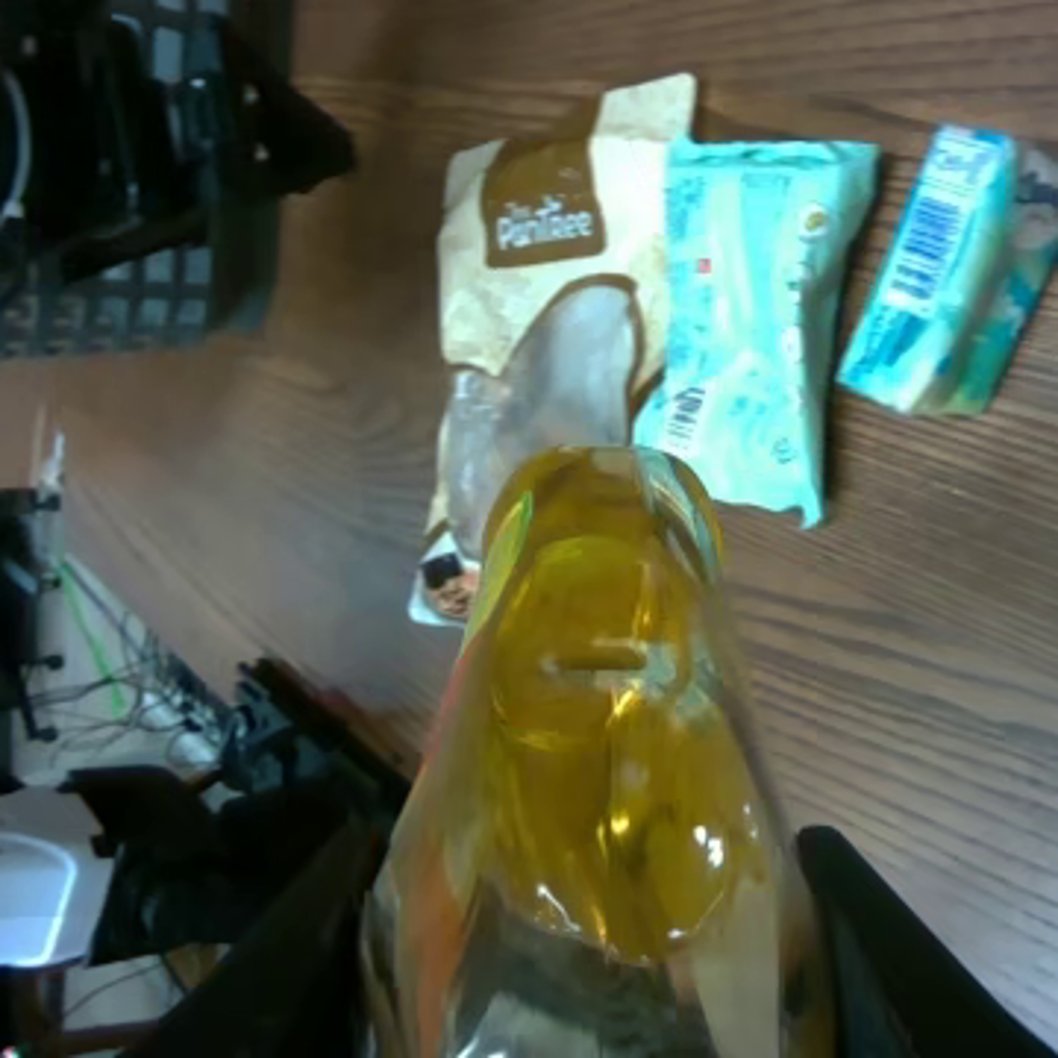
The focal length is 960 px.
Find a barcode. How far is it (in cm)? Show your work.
Position in the image: (927, 254)
Edge pixels: (907, 305), (943, 202)
Span in the image = √((943 - 907)² + (305 - 202)²) = 109 px
Physical span ≈ 2.7 cm
Distance = focal length × physical span / span in the image = 960 × 2.7 / 109 = 23.8 cm
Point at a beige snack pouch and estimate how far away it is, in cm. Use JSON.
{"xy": [553, 233], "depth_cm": 40.3}
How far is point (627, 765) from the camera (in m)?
0.085
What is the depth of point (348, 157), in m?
0.393
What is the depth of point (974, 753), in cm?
30.8
